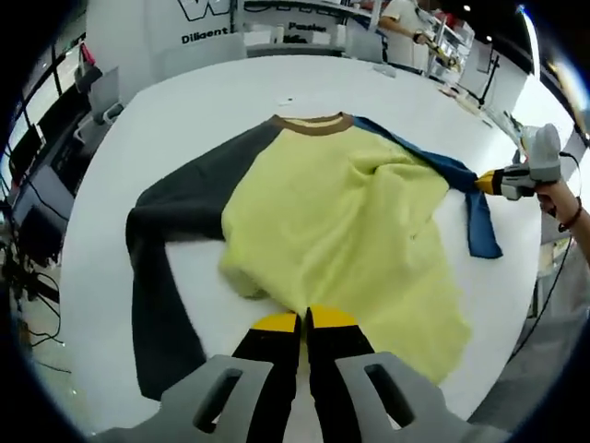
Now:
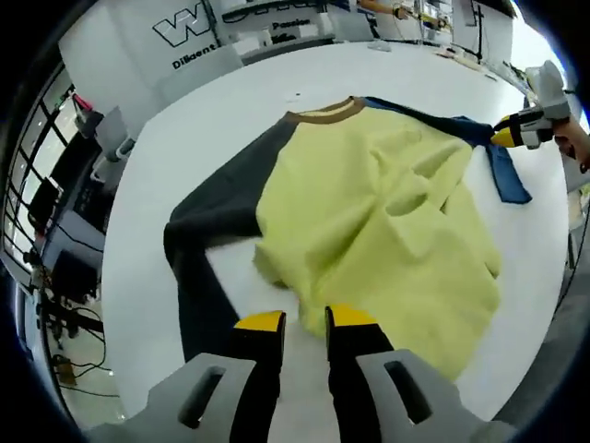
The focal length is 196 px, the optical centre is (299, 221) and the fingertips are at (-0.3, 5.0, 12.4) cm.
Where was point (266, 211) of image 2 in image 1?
[233, 216]
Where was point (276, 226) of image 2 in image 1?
[242, 233]
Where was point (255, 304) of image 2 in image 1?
[212, 310]
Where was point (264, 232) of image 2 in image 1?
[227, 237]
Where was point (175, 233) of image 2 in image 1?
[138, 220]
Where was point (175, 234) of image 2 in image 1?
[138, 221]
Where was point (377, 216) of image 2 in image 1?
[349, 239]
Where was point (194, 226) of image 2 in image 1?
[158, 216]
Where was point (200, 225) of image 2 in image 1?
[165, 217]
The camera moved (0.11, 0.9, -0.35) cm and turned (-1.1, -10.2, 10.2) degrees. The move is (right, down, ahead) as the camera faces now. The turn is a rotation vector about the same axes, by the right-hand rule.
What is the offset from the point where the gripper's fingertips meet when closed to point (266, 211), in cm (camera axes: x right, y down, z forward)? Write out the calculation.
Match in image 1: (233, 216)
Lens distortion: small
Corrected for the turn = (233, 216) rotated by (1.1, 10.2, -10.2) degrees = (270, 221)
Shift in y = 221 − 211 = 10 px
Pixels from centre = 221 − 221 = 0 px
Depth = (focal length × move down − pixels from centre × move ahead) ÷ shift = (196 × 0.9 − 0 × (-0.35)) ÷ 10 = (176.4 − 0) ÷ 10 = 176.4 ÷ 10 = 17.6 cm
Right of the camera = (x − centre x) × depth ÷ focal length = (266 − 299) × 17.6 ÷ 196 = -3.0 cm
Down from the camera = (y − centre y) × depth ÷ focal length = (211 − 221) × 17.6 ÷ 196 = -0.9 cm
Offset = (right, down, depth) − fingertips = (-3.0, -0.9, 17.6) − (-0.3, 5.0, 12.4) = (-2.7, -5.9, 5.2) cm
If I closed now, would that point be between the fingertips? no
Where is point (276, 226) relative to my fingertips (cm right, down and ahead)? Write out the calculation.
Match in image 1: (242, 233)
Lens distortion: small
Corrected for the turn = (242, 233) rotated by (1.1, 10.2, -10.2) degrees = (281, 235)
Shift in y = 235 − 226 = 9 px, too small to triangulate
Depth by eye ≈ 17.4 cm
Right of the camera = (x − centre x) × depth ÷ focal length = (276 − 299) × 17.4 ÷ 196 = -2.0 cm
Down from the camera = (y − centre y) × depth ÷ focal length = (226 − 221) × 17.4 ÷ 196 = 0.4 cm
Offset = (right, down, depth) − fingertips = (-2.0, 0.4, 17.4) − (-0.3, 5.0, 12.4) = (-1.7, -4.6, 5.0) cm
If I closed now, would that point be between the fingertips? no
